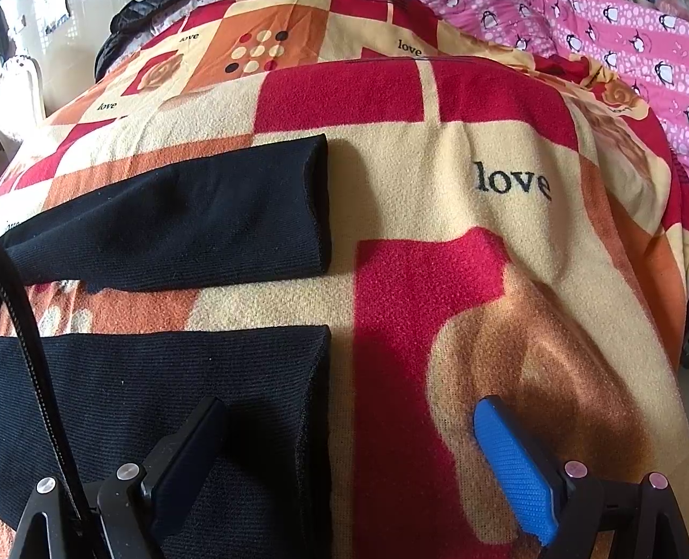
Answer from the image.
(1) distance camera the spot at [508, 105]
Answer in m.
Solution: 0.202 metres
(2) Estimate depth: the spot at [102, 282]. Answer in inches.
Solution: 6.7 inches
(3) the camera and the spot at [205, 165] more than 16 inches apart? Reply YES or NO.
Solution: NO
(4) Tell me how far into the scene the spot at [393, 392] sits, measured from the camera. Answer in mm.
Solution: 116 millimetres
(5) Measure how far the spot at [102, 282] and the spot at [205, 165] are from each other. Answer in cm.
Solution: 10.5 centimetres
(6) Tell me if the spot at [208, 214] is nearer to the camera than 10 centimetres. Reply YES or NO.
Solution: NO
